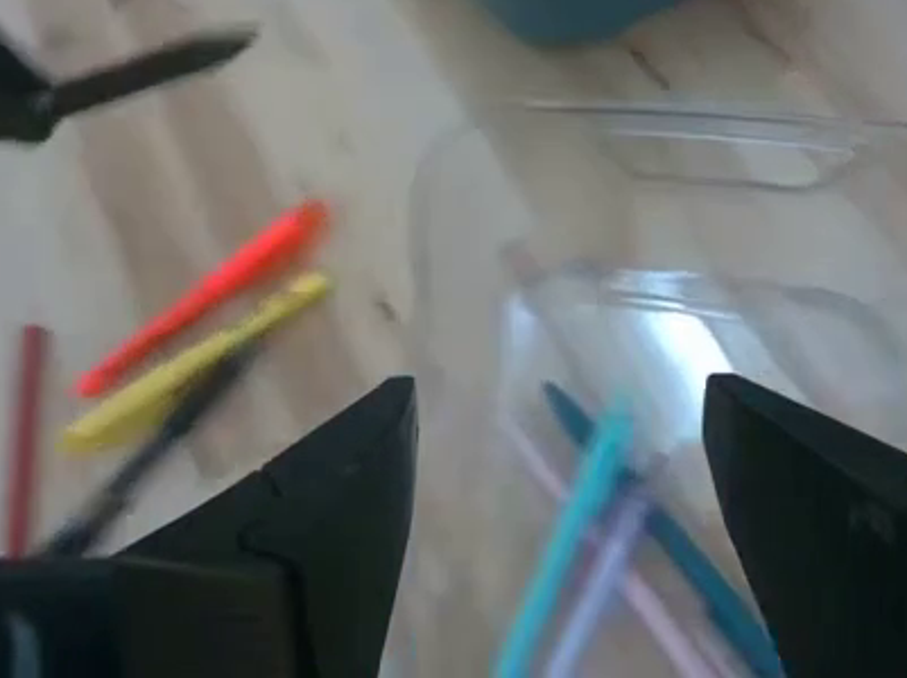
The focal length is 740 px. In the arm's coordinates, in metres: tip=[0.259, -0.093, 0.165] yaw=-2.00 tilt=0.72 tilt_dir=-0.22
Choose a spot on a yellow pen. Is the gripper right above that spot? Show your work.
Yellow pen: pixel (197, 367)
Spot straight below the gripper: (602, 476)
Offset right in the image ≈ -0.169 m
Offset up in the image ≈ 0.048 m
Image right, in the arm's axes = (cos(yaw), sin(yaw)) = (cos(-2.00), sin(-2.00)) = (-0.416, -0.909)
Image up, in the arm's axes = (-sin(yaw), cos(yaw)) = (0.909, -0.416)
Move = offset right · image right + offset up · image up = -0.169 · (-0.416, -0.909) + 0.048 · (0.909, -0.416) = (0.114, 0.134) m
New position = tip + move = (0.259, -0.093) + (0.114, 0.134) = (0.373, 0.041) m
Length of the move = √(0.114² + 0.134²) = 0.176 m
Lined up (within 0.02 m)? 0.176 ≥ 0.02, so no
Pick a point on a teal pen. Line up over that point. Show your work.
Teal pen: pixel (573, 509)
Spot straight below the gripper: (602, 476)
Offset right in the image ≈ -0.010 m
Offset up in the image ≈ -0.011 m
Image right, in the arm's axes = (cos(yaw), sin(yaw)) = (cos(-2.00), sin(-2.00)) = (-0.416, -0.909)
Image up, in the arm's axes = (-sin(yaw), cos(yaw)) = (0.909, -0.416)
Move = offset right · image right + offset up · image up = -0.010 · (-0.416, -0.909) + (-0.011) · (0.909, -0.416) = (-0.006, 0.014) m
New position = tip + move = (0.259, -0.093) + (-0.006, 0.014) = (0.253, -0.079) m
Length of the move = √((-0.006)² + 0.014²) = 0.015 m
Lined up to begin with (within 0.02 m)? 0.015 < 0.02, so yes
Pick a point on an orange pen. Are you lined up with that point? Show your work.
Orange pen: pixel (206, 294)
Spot straight below the gripper: (602, 476)
Offset right in the image ≈ -0.170 m
Offset up in the image ≈ 0.080 m
Image right, in the arm's axes = (cos(yaw), sin(yaw)) = (cos(-2.00), sin(-2.00)) = (-0.416, -0.909)
Image up, in the arm's axes = (-sin(yaw), cos(yaw)) = (0.909, -0.416)
Move = offset right · image right + offset up · image up = -0.170 · (-0.416, -0.909) + 0.080 · (0.909, -0.416) = (0.143, 0.121) m
New position = tip + move = (0.259, -0.093) + (0.143, 0.121) = (0.402, 0.028) m
Length of the move = √(0.143² + 0.121²) = 0.187 m
Lined up (within 0.02 m)? 0.187 ≥ 0.02, so no
